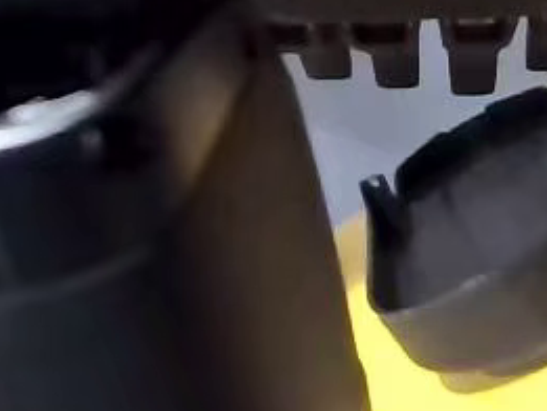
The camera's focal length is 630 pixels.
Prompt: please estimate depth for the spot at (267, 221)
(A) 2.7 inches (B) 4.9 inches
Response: (A)

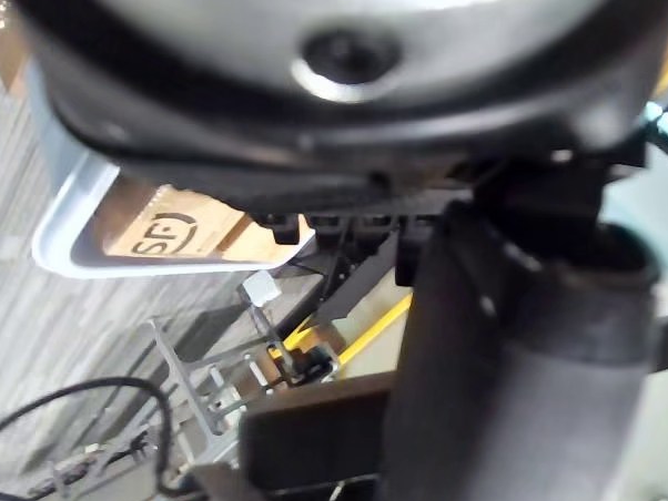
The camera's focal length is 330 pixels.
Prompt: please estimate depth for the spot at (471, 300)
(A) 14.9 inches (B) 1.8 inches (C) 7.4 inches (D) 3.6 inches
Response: (B)

